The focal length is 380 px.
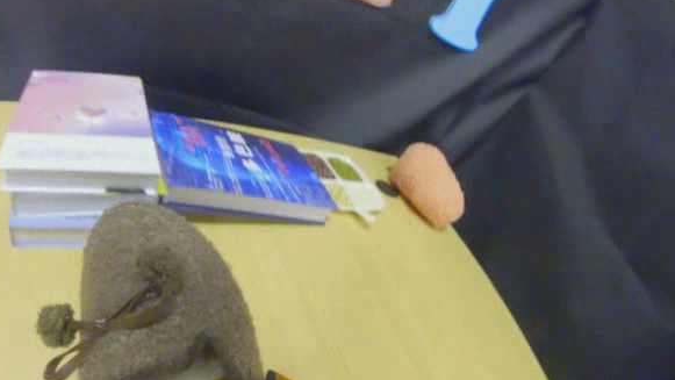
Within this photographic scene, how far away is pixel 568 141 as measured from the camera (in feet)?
2.992

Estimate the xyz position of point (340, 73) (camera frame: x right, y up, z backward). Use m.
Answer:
(0.018, 0.305, -0.839)

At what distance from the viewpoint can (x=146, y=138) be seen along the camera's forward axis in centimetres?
37.8

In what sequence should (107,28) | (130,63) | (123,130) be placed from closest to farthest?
(123,130), (107,28), (130,63)

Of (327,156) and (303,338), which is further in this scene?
(327,156)

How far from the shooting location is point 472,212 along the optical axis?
3.682ft

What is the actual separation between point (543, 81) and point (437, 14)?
0.435 meters

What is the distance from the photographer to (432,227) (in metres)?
0.775

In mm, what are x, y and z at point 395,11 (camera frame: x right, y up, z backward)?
(150, 462, -766)

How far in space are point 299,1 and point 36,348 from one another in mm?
765

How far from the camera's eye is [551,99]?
0.969m

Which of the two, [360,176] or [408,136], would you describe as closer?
[360,176]

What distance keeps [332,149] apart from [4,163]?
66.8 centimetres

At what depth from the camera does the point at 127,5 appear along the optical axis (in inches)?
21.16

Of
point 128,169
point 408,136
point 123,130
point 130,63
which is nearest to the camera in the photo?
point 128,169

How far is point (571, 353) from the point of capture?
2.435 feet

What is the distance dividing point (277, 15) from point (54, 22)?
426 mm

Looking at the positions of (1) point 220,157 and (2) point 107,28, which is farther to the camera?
(2) point 107,28

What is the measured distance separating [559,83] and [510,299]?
723 millimetres

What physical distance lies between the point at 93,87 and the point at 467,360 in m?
0.667

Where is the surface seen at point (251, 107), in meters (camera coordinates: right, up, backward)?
(-0.182, 0.213, -0.811)

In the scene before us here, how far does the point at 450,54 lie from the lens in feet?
2.962

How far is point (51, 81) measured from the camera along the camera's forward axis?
1.262 feet
